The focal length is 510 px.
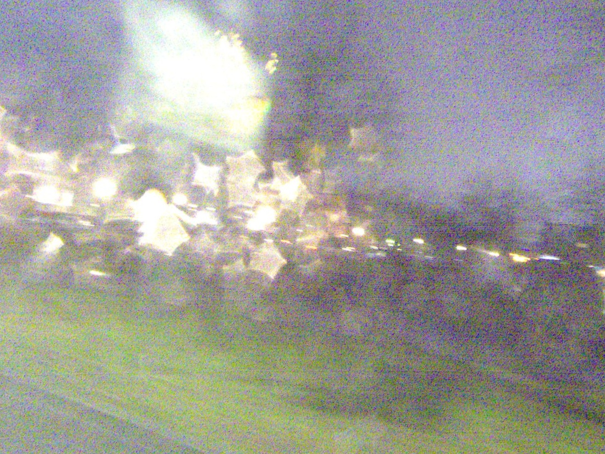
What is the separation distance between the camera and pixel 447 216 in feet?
152

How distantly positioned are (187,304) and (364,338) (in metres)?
3.97

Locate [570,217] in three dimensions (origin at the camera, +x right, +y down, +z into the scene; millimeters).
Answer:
(18268, -621, 33514)

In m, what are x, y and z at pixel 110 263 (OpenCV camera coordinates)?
(-7.09, 1.36, 19.89)

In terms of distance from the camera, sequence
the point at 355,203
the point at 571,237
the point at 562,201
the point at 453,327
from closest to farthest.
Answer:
the point at 453,327 → the point at 355,203 → the point at 571,237 → the point at 562,201

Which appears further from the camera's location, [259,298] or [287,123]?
[259,298]

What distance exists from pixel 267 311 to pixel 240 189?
4.52m

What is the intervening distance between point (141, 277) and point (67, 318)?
7.76 meters

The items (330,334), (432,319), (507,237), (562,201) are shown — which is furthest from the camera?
(507,237)

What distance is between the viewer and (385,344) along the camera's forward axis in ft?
25.6

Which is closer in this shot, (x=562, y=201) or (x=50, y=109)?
(x=50, y=109)

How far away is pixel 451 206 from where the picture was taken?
43090 mm

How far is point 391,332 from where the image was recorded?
29.5 feet

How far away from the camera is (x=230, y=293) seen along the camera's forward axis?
12.3 metres

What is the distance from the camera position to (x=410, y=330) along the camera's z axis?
9.28 m

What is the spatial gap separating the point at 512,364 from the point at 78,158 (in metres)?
12.4

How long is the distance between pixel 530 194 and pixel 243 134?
141 ft

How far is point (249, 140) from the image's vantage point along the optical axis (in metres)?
6.28

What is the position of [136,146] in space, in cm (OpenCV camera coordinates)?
(-152, -71, 497)

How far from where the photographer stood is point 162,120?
500 centimetres

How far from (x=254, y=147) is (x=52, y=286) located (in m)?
6.76

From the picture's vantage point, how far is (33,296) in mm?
9163

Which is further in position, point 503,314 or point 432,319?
point 503,314
